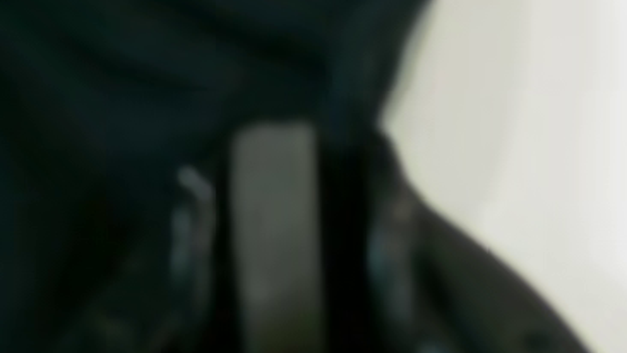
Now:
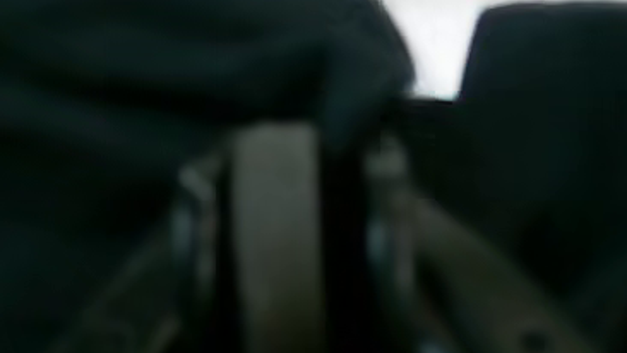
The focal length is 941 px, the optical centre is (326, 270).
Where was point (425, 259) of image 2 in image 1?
on the gripper
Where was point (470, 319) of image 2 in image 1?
on the gripper
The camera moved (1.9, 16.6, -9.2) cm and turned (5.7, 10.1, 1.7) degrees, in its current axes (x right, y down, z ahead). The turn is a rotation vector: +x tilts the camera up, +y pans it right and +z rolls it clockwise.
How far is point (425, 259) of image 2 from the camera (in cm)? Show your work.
Match in image 1: it moves with the camera, so can't triangulate
Estimated depth ~ 9.7 cm
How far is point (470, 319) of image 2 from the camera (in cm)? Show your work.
Match in image 1: it moves with the camera, so can't triangulate
Estimated depth ~ 8.7 cm
